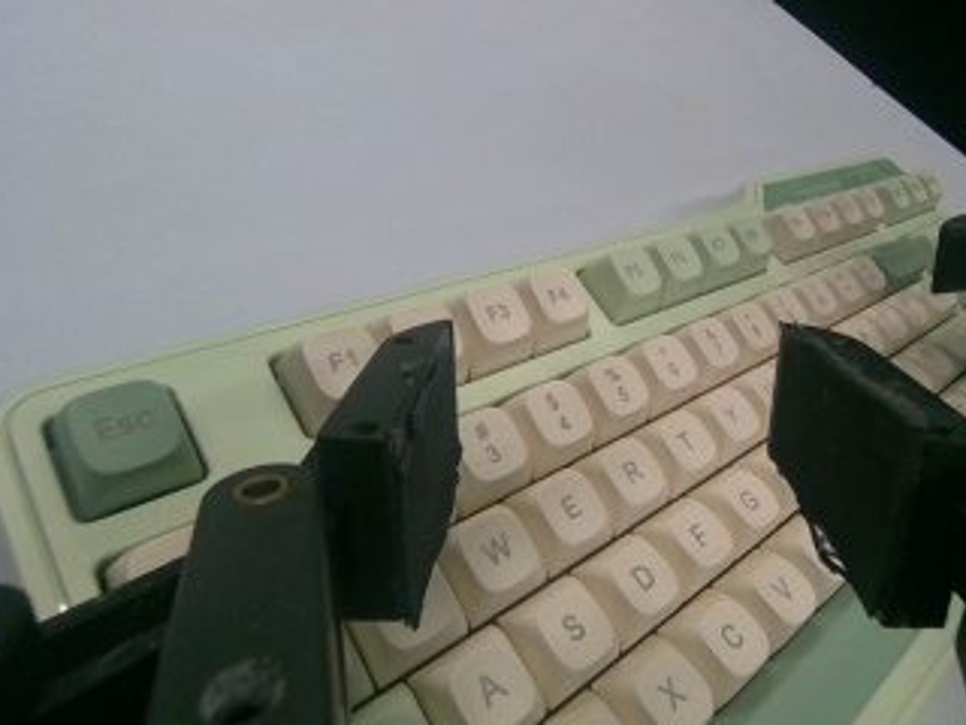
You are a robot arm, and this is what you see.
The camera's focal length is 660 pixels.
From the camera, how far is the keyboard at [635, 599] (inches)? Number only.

4.9

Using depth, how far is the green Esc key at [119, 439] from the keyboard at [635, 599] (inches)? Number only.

3.7

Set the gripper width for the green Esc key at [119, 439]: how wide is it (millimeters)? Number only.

20

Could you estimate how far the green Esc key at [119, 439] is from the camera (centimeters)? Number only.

10.2

